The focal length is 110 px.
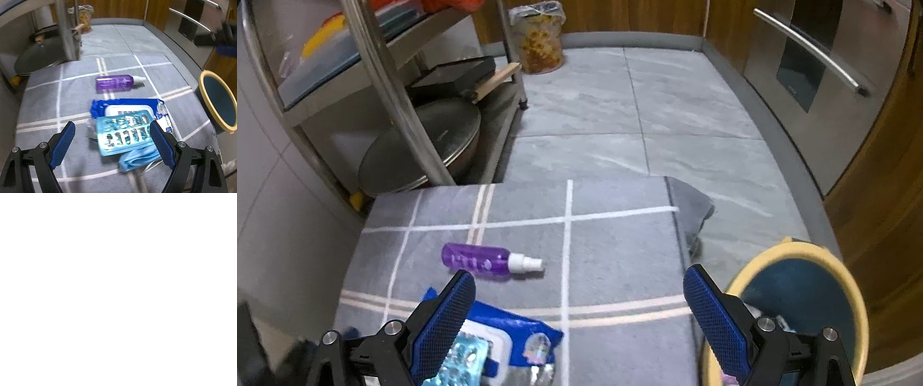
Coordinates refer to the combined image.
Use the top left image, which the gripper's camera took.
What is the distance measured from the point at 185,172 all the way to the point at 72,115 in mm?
222

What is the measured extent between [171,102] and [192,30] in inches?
29.66

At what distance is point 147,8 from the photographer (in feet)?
3.47

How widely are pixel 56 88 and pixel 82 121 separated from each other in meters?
0.12

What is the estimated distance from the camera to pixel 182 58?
2.642 feet

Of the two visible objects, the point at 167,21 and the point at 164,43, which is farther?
the point at 164,43

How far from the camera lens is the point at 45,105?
8.68 inches

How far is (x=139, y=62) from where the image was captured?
344mm

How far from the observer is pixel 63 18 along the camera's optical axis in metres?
0.21

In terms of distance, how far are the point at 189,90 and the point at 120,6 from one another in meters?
1.32

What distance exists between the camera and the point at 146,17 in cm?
116.1

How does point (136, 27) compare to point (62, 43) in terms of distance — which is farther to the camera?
point (136, 27)

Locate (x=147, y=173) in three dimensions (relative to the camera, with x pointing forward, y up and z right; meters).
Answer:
(0.160, -0.141, 0.056)

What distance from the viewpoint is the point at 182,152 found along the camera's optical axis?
62 mm

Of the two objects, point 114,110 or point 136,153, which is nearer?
point 136,153

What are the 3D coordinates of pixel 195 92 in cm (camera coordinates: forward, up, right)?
(33.0, 1.4, 28.4)

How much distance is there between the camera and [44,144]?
0.06 metres

